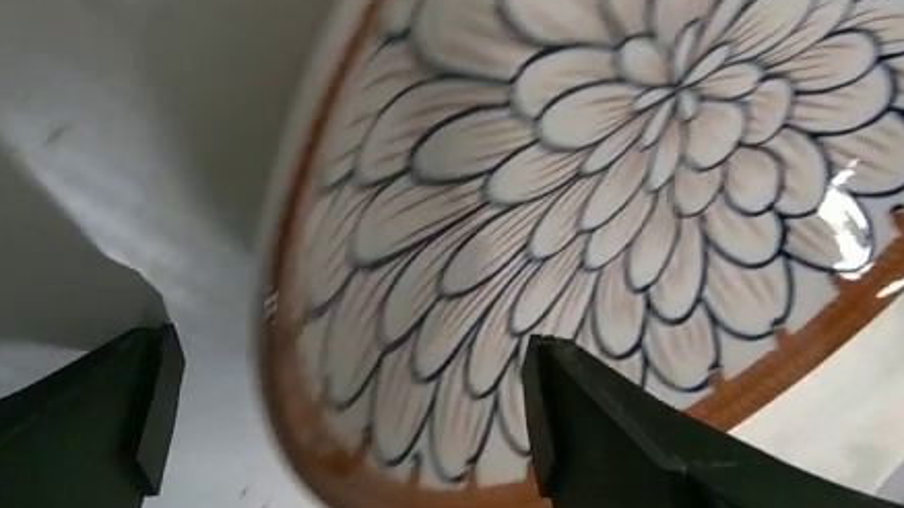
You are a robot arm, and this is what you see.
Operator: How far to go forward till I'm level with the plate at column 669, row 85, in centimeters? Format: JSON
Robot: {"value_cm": 5.7}
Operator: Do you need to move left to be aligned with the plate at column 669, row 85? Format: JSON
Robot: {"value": false}
